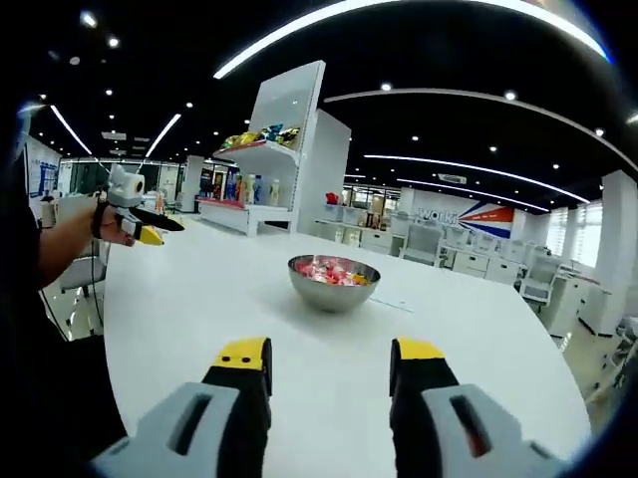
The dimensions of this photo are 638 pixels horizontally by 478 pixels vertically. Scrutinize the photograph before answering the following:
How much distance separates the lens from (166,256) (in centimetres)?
55.6

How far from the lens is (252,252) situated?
31.53 inches

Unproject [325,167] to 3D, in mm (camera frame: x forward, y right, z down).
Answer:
(3297, -43, -1178)

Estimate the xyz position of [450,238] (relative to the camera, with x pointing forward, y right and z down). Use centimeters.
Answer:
(204.3, 133.9, -1.6)

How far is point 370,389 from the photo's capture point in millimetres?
221

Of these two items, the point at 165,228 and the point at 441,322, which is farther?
the point at 441,322

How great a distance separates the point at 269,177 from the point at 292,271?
114.8 centimetres

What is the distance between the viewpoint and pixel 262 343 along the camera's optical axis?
0.303 ft

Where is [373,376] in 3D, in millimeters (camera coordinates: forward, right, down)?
(248, 64, 194)

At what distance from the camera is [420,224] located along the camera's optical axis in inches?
86.79

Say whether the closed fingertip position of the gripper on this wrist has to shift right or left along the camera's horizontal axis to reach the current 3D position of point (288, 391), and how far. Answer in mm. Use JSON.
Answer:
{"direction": "left", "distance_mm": 60}

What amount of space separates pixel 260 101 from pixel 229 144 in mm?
586

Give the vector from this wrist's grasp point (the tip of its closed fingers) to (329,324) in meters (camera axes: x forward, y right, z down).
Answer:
(0.257, -0.009, 0.108)

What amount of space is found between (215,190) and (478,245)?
8.462ft

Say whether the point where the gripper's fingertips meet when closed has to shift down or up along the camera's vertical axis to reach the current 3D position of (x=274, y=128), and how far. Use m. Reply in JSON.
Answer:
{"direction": "up", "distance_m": 0.738}

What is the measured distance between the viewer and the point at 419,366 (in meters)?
0.070

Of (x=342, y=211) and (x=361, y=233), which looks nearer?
(x=361, y=233)

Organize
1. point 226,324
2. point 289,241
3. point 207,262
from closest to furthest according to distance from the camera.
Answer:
point 226,324, point 207,262, point 289,241

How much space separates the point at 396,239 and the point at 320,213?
4.232ft

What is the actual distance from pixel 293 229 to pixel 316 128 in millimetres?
2258

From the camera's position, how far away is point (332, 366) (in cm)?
26.5

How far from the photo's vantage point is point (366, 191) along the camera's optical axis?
20.076ft

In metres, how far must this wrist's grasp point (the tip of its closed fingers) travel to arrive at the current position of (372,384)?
0.182

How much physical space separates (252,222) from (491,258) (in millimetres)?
2273

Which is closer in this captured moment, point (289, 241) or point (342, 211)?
point (289, 241)

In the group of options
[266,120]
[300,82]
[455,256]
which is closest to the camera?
[300,82]

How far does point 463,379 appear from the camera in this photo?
0.223m
